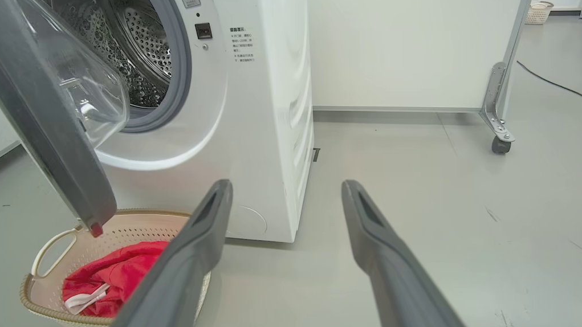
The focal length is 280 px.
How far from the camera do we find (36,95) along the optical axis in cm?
22.3

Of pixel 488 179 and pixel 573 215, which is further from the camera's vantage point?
pixel 488 179

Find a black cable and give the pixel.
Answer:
(572, 90)

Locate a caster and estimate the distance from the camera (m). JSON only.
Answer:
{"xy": [501, 146], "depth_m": 0.856}

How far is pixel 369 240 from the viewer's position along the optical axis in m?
0.08

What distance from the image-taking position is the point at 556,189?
73.2 cm

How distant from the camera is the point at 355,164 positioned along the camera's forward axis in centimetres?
90.0

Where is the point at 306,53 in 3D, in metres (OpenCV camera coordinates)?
(0.036, -0.283, 0.746)

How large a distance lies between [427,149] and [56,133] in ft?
3.14

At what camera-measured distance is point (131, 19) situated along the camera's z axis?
706 millimetres

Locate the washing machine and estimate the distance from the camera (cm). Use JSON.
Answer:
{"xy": [252, 101], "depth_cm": 42.2}

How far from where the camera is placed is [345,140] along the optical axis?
1027 millimetres

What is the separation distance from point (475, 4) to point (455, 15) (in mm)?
50

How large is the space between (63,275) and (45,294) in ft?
0.17

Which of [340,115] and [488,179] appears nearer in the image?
[488,179]

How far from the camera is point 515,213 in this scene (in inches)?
26.65

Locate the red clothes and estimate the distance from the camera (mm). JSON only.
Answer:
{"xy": [110, 282], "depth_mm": 469}

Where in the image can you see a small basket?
(537, 12)

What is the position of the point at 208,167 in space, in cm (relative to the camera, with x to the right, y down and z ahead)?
(-15.3, 0.6, 50.7)

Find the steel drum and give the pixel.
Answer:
[133,32]

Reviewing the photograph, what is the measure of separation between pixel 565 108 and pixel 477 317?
3.424 feet

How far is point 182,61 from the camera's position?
0.42 m

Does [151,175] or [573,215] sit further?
[573,215]
